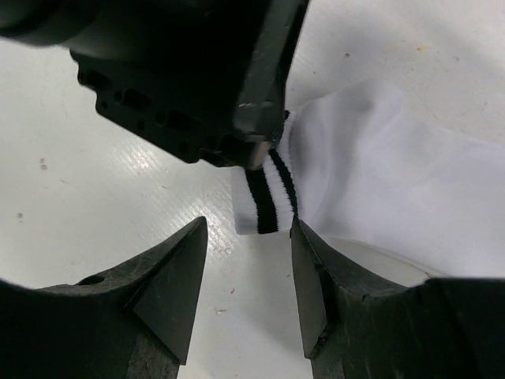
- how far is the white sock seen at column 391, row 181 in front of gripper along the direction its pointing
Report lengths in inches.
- 1.6 inches
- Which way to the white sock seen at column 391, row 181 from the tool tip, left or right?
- right
